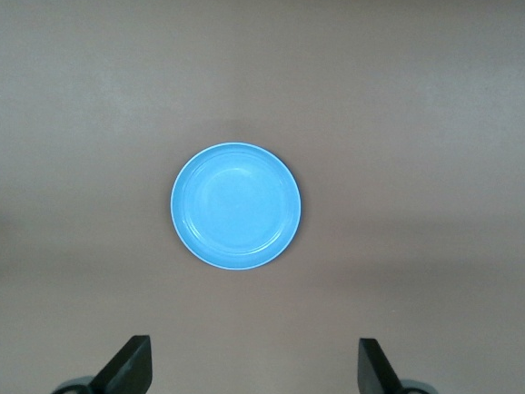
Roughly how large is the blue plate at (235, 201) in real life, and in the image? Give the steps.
Physical span ≈ 20.0 cm
Opposite edges: (171, 206), (300, 206)
Apparent span = 300 - 171 = 129 px
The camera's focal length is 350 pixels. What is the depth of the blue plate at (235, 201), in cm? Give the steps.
Depth = focal length * physical span / apparent span = 350 * 20.0 / 129 = 54.3 cm
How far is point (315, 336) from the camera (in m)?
0.608
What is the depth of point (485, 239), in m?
0.580
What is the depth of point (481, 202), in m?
0.568
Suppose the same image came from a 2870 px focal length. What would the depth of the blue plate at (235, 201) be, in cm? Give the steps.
Depth = focal length * physical span / apparent span = 2870 * 20.0 / 129 = 445.0 cm
